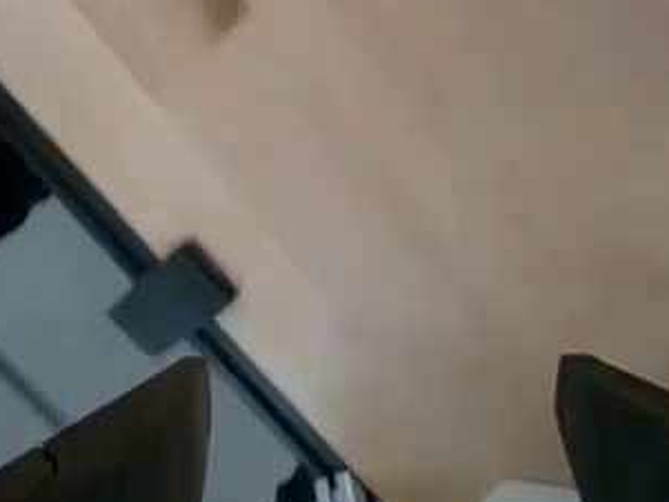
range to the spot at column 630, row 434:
87mm
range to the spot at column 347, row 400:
254mm
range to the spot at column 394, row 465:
262mm
